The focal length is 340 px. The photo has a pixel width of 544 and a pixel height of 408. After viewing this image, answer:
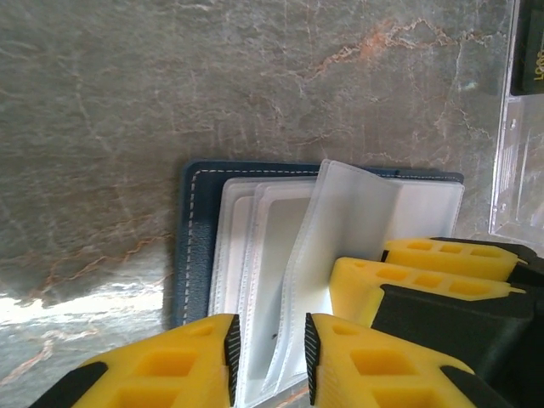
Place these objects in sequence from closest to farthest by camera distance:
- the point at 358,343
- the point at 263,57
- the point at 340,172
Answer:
the point at 358,343 → the point at 263,57 → the point at 340,172

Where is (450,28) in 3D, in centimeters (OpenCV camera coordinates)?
(8.4, -8.2, 15.3)

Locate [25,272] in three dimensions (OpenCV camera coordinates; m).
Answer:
(-0.065, 0.018, 0.090)

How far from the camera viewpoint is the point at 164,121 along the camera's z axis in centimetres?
9.8

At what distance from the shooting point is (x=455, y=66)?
164 millimetres

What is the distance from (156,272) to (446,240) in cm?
12.2

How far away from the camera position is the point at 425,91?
0.516 ft

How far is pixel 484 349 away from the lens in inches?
3.41

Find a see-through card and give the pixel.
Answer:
[512,170]

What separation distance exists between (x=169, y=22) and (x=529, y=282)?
0.14 metres

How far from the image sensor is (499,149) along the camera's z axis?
211 mm

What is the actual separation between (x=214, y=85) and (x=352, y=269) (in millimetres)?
81

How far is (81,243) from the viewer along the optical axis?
95 millimetres

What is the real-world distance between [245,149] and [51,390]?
0.08 meters

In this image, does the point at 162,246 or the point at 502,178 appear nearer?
the point at 162,246

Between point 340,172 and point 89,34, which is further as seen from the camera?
point 340,172

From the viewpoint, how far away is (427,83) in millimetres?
156

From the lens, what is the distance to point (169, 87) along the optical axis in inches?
3.76
